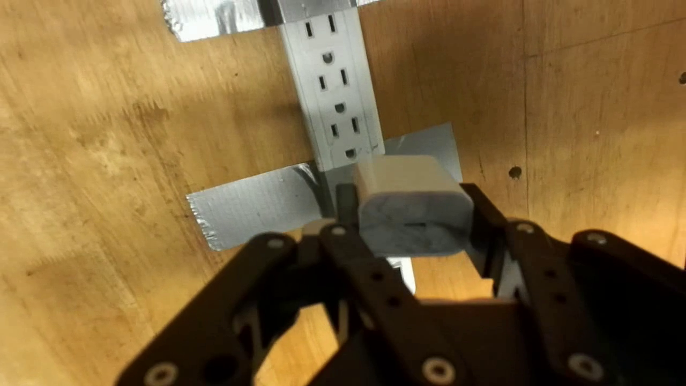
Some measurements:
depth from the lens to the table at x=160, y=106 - 246 millimetres.
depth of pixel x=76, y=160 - 252 millimetres.
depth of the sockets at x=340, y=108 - 238 millimetres.
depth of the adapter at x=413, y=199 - 146 millimetres.
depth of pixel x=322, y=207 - 285 millimetres.
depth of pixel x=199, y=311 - 88 millimetres.
